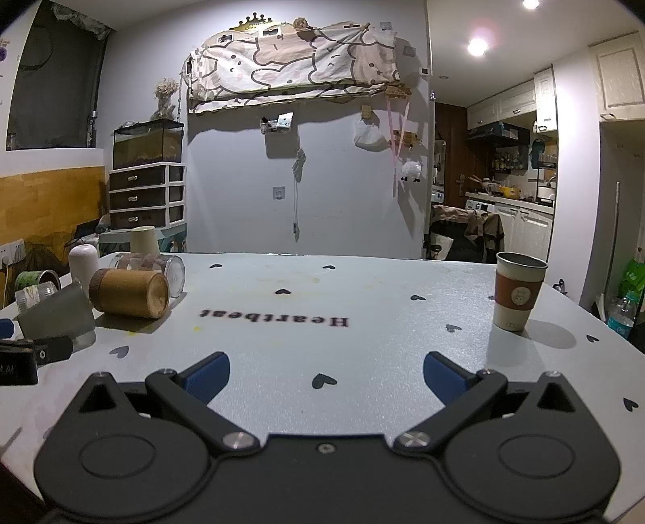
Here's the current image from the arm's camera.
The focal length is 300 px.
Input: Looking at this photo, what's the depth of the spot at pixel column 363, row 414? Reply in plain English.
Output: Somewhere near 24.7 centimeters.
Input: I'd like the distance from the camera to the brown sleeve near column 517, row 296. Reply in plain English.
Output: Roughly 36.3 centimeters.
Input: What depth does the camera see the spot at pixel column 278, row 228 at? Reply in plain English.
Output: The camera is 134.8 centimeters from the spot at pixel column 278, row 228.
